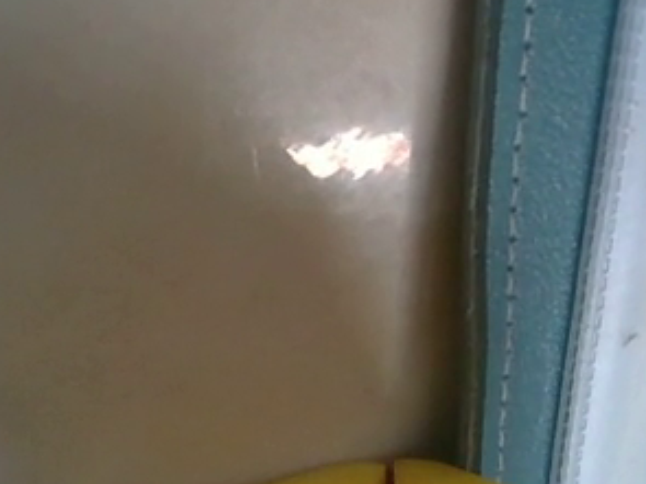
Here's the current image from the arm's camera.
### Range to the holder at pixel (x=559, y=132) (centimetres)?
7.0 centimetres

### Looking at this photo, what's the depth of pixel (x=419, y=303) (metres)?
0.083 metres

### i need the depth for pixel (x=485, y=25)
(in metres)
0.068 metres

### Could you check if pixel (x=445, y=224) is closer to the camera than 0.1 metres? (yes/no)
yes

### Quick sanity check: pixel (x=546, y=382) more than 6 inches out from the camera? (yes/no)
no

